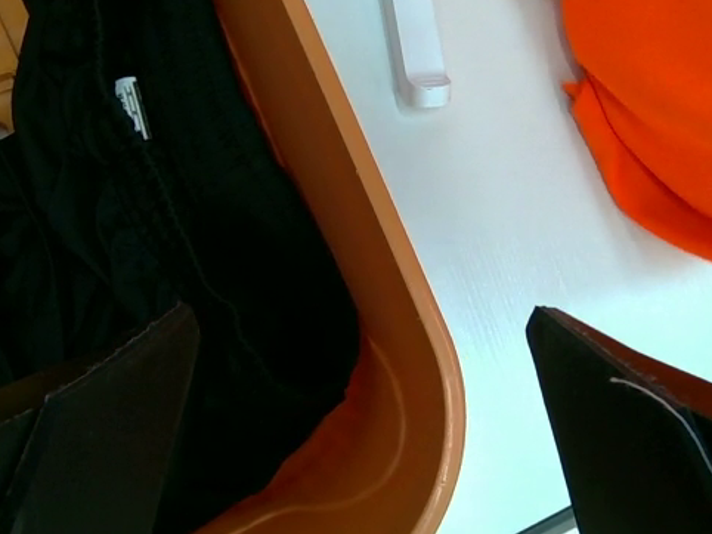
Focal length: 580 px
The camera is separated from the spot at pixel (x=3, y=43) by 33.5 centimeters.
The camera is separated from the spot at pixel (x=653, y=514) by 8.7 centimeters.
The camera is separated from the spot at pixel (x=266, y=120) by 29.9 centimeters.
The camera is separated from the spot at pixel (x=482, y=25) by 41.1 centimeters.
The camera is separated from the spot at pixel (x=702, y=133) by 33.1 centimeters.
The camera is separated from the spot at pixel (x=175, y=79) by 28.9 centimeters.
